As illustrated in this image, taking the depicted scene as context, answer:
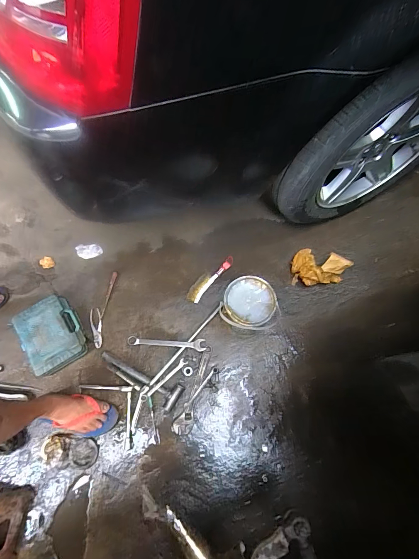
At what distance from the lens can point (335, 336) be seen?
112.7 cm

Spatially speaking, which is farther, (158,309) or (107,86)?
(158,309)

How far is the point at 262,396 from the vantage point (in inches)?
40.95

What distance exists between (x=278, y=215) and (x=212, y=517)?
104.9 cm

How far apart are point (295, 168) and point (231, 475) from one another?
932 mm

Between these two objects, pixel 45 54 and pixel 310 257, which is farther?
pixel 310 257

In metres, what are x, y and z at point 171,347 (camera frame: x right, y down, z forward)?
(-0.131, 0.235, 1.071)

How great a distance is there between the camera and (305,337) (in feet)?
3.679

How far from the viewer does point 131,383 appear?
1024 mm

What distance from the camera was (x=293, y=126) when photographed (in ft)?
2.291

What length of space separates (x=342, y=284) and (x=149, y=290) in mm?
733

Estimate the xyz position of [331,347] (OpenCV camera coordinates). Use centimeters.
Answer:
(43.7, 24.3, 111.1)

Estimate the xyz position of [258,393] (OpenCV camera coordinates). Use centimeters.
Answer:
(16.5, 38.3, 104.4)

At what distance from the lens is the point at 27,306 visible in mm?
1097

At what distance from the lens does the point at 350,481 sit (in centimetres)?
92.4

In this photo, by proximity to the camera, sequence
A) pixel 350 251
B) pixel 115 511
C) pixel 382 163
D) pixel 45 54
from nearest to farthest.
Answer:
pixel 45 54 → pixel 115 511 → pixel 382 163 → pixel 350 251

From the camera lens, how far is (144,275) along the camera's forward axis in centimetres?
116.7

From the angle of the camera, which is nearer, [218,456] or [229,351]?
[218,456]

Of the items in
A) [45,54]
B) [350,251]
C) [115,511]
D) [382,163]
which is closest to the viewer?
[45,54]

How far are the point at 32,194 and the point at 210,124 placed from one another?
2.931ft

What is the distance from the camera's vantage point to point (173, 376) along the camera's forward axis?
1037mm

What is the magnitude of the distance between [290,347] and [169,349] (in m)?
0.427

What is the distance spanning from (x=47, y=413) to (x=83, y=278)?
46.9 centimetres
